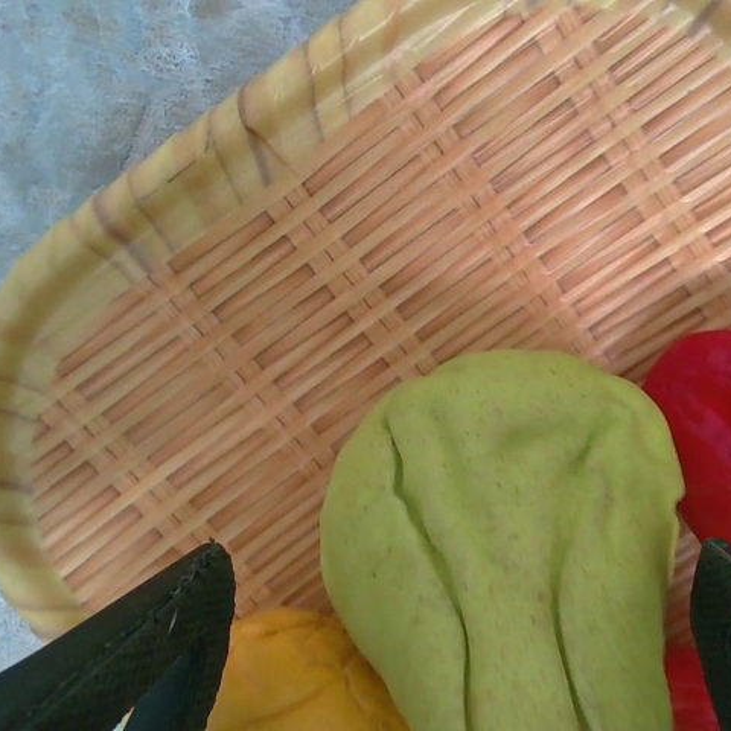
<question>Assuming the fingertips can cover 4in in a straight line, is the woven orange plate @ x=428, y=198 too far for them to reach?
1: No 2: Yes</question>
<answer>1</answer>
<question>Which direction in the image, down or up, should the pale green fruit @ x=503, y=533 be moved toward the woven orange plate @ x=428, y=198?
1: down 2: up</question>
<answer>2</answer>
